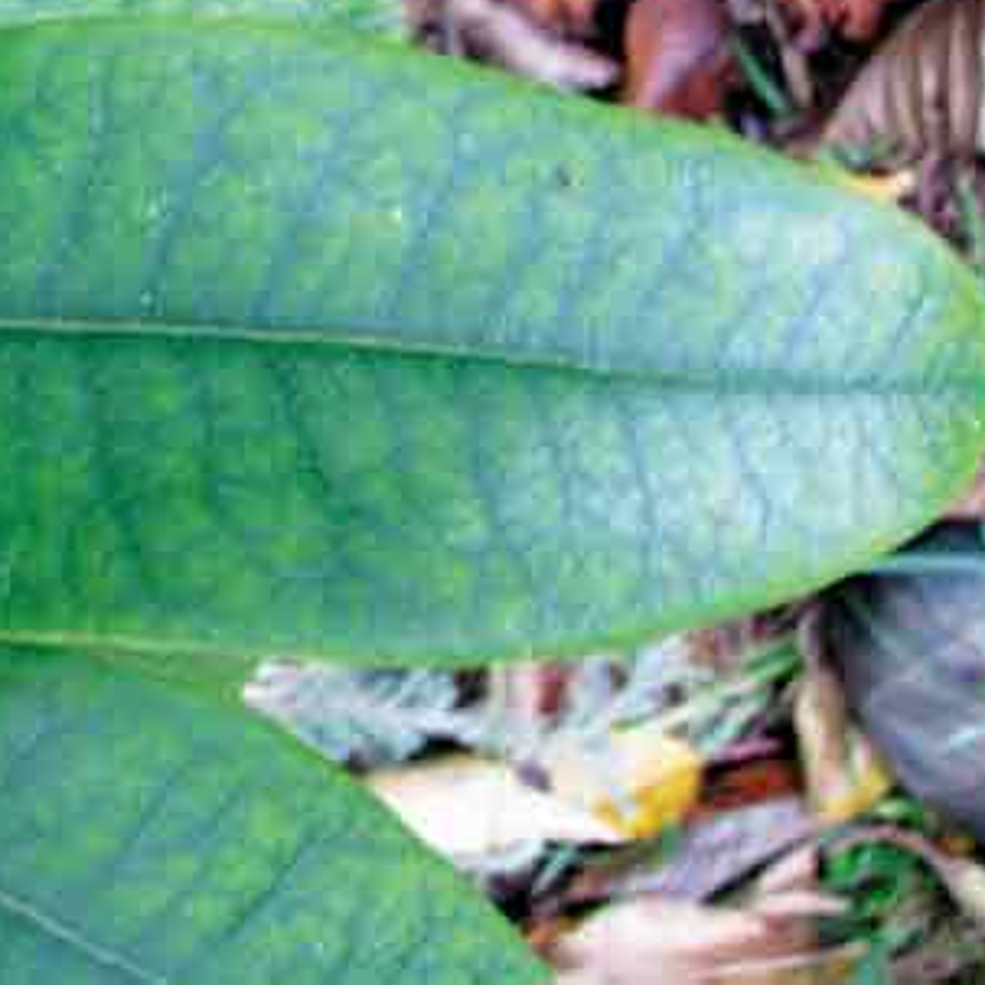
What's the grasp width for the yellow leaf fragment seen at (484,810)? About 0.016 m
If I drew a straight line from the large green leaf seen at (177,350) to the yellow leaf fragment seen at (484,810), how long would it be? About 0.209 m
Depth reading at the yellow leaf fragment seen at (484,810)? About 0.451 m
